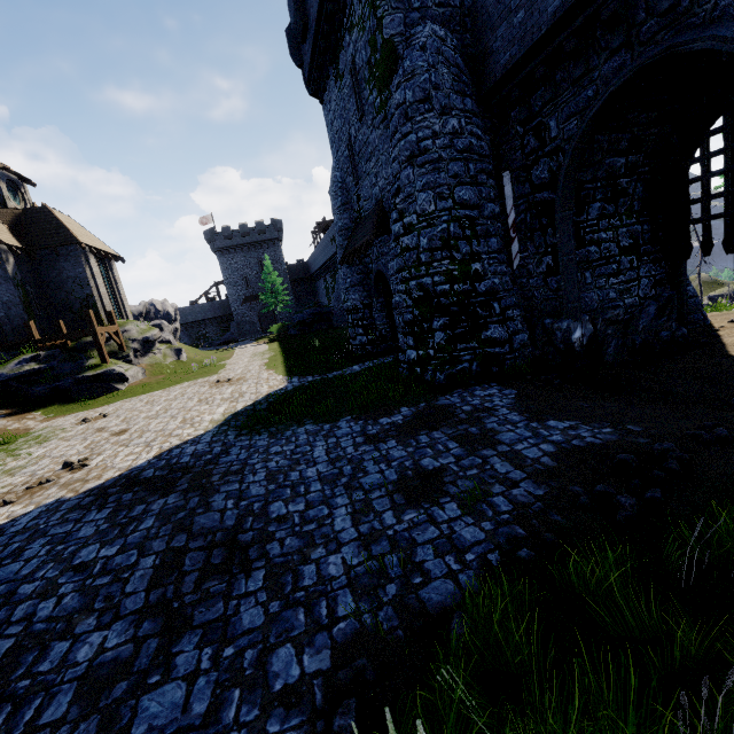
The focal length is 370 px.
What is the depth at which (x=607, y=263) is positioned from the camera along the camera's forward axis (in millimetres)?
10867

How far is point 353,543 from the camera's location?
5.00 m

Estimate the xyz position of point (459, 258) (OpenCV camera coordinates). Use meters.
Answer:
(2.70, -3.17, 10.73)

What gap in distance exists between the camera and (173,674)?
3.58m

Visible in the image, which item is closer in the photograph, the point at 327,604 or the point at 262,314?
the point at 327,604

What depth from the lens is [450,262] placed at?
35.4 feet

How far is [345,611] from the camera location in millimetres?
3941

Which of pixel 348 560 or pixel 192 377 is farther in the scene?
pixel 192 377

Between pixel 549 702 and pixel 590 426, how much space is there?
5321 mm

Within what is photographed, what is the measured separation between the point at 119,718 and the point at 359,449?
532cm

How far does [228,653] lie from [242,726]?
81cm

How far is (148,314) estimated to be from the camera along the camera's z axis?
33406 mm

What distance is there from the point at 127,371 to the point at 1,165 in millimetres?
17213

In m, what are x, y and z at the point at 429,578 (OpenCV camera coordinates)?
(0.71, 2.39, 4.15)

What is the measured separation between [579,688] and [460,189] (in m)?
11.0

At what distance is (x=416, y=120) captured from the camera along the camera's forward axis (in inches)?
420

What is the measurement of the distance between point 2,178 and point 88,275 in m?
8.64

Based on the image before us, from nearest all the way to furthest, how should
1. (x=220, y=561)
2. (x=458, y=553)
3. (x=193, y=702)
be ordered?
(x=193, y=702) < (x=458, y=553) < (x=220, y=561)

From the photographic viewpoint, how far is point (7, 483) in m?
9.23

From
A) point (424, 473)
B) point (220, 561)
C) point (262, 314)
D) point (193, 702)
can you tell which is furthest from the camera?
point (262, 314)

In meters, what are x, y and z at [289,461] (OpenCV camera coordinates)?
(-1.67, 2.05, 7.93)

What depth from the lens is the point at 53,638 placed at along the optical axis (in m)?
4.19

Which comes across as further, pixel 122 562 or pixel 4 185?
pixel 4 185
